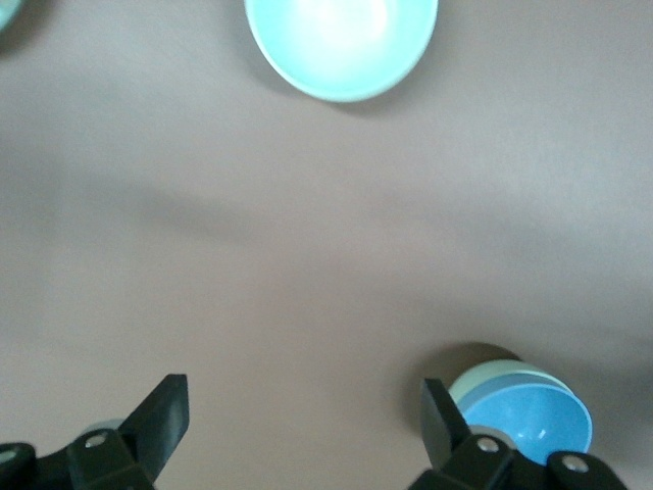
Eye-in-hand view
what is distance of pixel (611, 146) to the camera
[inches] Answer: 14.0 inches, roughly.
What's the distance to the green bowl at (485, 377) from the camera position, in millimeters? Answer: Depth: 369 millimeters.
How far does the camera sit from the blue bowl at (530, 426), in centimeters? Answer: It's 41.1 centimeters away.
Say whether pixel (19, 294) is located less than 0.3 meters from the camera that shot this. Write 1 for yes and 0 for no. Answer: 0
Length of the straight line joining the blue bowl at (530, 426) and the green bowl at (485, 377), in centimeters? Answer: It's about 10.1 centimeters.
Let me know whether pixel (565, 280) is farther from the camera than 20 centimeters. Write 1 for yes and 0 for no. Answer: 1
